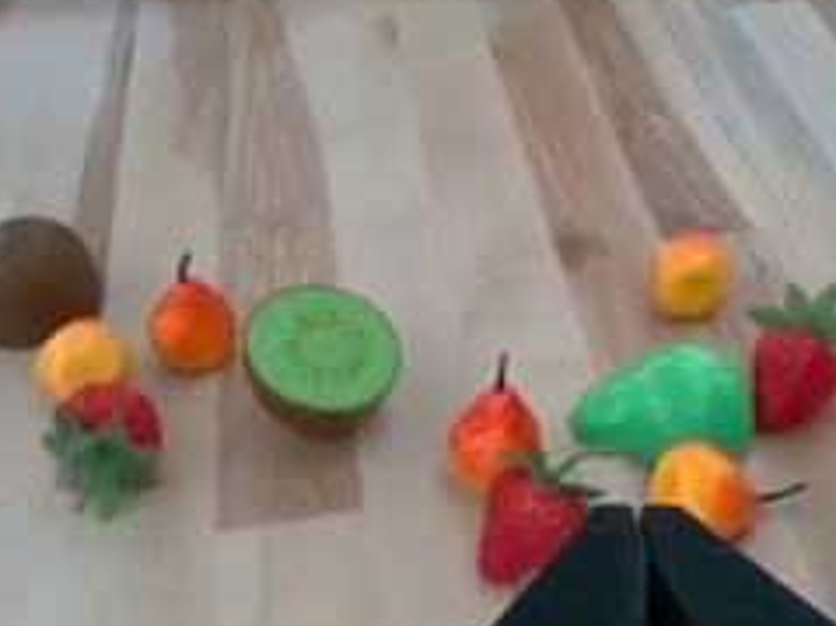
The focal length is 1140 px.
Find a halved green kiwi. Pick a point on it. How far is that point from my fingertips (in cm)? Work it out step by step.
Where the fingertips would meet: at (642, 552), depth: about 10.9 cm
Halved green kiwi: at (320, 354), depth: about 37.1 cm
Forward = object depth - fingertip depth = 37.1 - 10.9 = 26.2 cm
Right of the fingertips: about -8.0 cm
Down from the fingertips: about -2.0 cm
Distance = sqrt(forward^2 + right^2 + down^2) = sqrt(26.2^2 + (-8.0)^2 + (-2.0)^2) = 27.5 cm
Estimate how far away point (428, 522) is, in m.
0.361
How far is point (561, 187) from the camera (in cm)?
49.0
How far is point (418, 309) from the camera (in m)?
0.434
